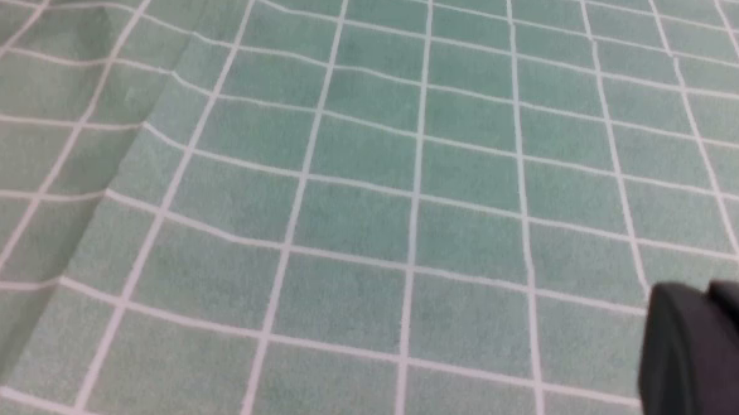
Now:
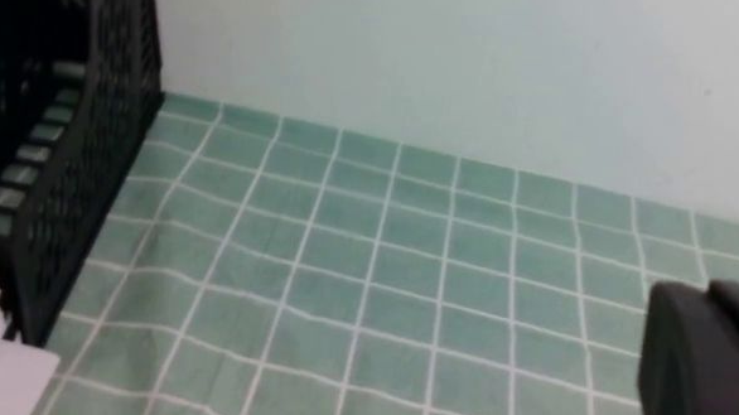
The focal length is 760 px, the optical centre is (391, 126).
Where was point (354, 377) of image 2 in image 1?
[341, 59]
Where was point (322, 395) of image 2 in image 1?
[306, 72]
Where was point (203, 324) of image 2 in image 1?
[165, 9]
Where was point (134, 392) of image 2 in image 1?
[86, 62]
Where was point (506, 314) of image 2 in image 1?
[503, 14]
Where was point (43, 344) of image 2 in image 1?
out of view
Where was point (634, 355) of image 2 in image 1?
[644, 47]
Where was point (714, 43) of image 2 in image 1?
out of view
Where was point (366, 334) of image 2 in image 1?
[351, 26]
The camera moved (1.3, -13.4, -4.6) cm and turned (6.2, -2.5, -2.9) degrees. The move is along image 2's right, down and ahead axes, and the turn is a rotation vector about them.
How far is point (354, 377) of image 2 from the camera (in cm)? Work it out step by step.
In image 1: (341, 59)
Lens distortion: small
Corrected for the turn = (341, 59) rotated by (-6.2, 2.5, 2.9) degrees = (376, 140)
Parallax in y = 140 - 377 = -237 px
Pixels from centre = 140 - 126 = 14 px
Depth = (focal length · move down - pixels from centre · move ahead) / parallax = (760 · (-13.4) - 14 · (-4.6)) / (-237) = (-10184 - (-64.4)) / (-237) = -10119.6 / (-237) = 42.7 cm
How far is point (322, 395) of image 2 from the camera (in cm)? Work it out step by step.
In image 1: (306, 72)
Lens distortion: small
Corrected for the turn = (306, 72) rotated by (-6.2, 2.5, 2.9) degrees = (340, 151)
Parallax in y = 151 - 395 = -244 px
Pixels from centre = 151 - 126 = 25 px
Depth = (focal length · move down - pixels from centre · move ahead) / parallax = (760 · (-13.4) - 25 · (-4.6)) / (-244) = (-10184 - (-115)) / (-244) = -10069 / (-244) = 41.3 cm
